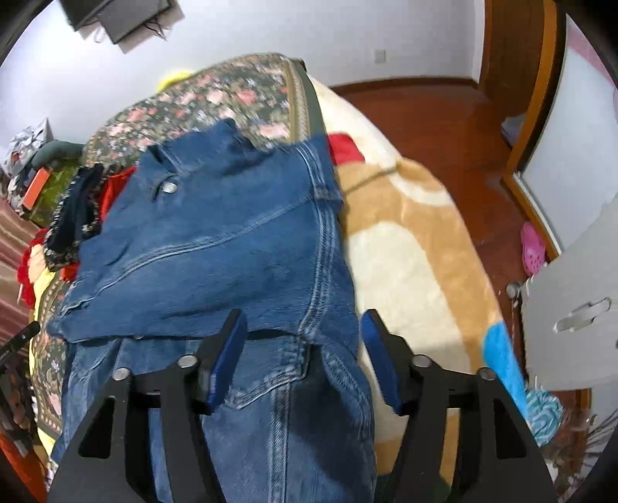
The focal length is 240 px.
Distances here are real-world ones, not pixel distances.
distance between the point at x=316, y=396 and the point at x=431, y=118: 148.9 centimeters
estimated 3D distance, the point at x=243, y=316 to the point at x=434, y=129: 138.6 centimeters
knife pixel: can't see any knife
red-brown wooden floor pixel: x=444, y=127
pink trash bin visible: no
